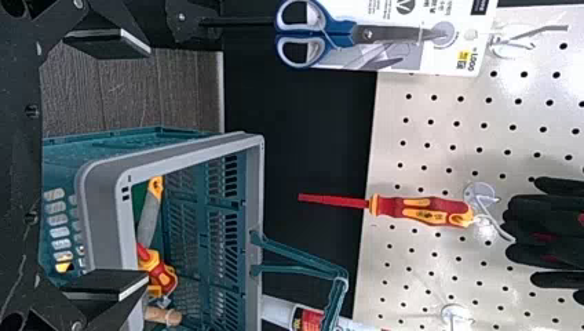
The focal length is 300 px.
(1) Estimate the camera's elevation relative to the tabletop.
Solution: 29.5 cm.
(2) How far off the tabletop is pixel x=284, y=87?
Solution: 12.6 cm.
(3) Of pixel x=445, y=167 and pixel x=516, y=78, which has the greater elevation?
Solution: Pixel x=516, y=78.
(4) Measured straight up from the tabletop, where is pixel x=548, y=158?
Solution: 47.1 cm.
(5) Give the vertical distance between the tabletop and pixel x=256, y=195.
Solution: 14.9 cm.
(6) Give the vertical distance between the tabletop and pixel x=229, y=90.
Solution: 2.1 cm.
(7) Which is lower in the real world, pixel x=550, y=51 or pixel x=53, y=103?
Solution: Pixel x=53, y=103.
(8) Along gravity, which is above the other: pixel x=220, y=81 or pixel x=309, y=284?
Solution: Pixel x=309, y=284.
